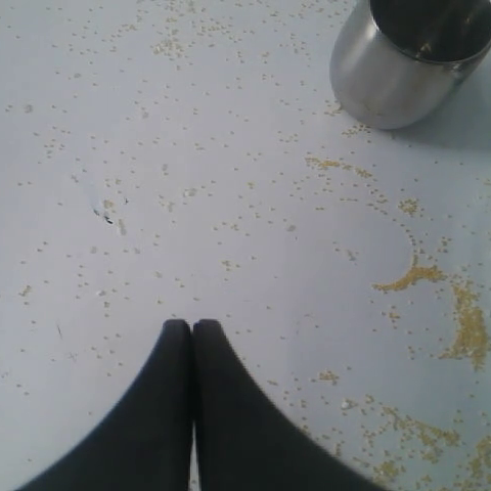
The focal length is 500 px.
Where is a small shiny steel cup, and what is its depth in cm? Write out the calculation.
Pixel: (404, 53)
Opposite edges: (330, 64), (478, 64)
Apparent span = 478 - 330 = 148 px
True span: about 7.7 cm
Depth = focal length * true span / apparent span = 500 * 7.7 / 148 = 26.0 cm
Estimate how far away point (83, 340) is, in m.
0.272
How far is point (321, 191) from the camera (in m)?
0.302
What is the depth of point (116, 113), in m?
0.316
